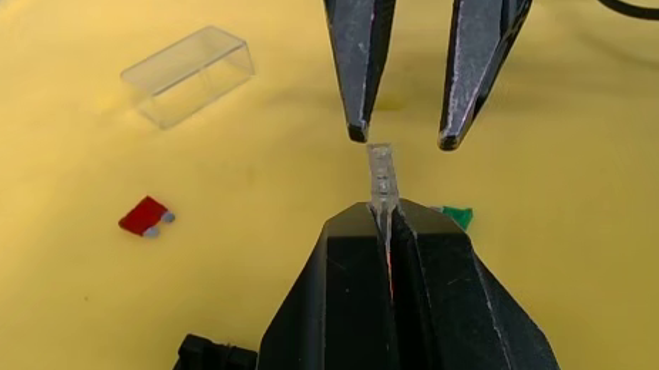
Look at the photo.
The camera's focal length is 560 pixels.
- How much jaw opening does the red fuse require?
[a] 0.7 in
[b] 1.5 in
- a
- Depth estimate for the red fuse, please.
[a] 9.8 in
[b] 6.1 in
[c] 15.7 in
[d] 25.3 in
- a
